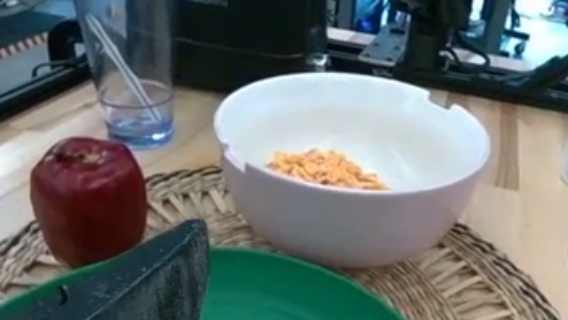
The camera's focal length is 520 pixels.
[request] distance from the spot at (37, 20) to the spot at (25, 23)? Measure in centimetres.
[reply] They're about 10.4 centimetres apart.
[request] Which of the spot at (167, 42) and the spot at (25, 23) is the camera farther from?
[reply] The farther one is the spot at (25, 23).
[request] Let me know the depth of the spot at (507, 91). Measure in centimetres.
[reply] Estimated at 64.5 centimetres.
[request] Tell me how far into the scene the spot at (200, 280) sits, measured from the camera. Measure in centimetres.
[reply] Its depth is about 10.4 centimetres.
